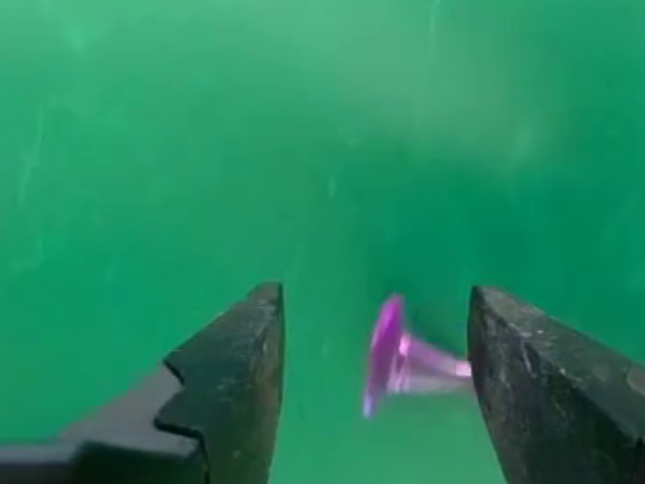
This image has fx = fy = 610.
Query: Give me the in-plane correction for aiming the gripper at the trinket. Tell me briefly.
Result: Needs 0.4 cm right and 1.6 cm down to point at the trinket.
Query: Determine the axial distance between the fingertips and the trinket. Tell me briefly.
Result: Roughly 1.1 cm.
